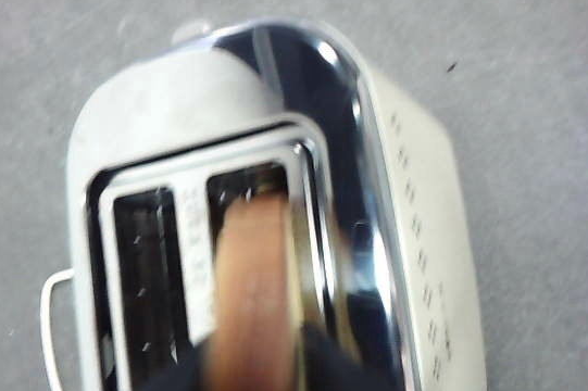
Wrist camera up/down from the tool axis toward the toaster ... Up.
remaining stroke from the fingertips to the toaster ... 0.081m.
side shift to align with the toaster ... Left by 0.005m.
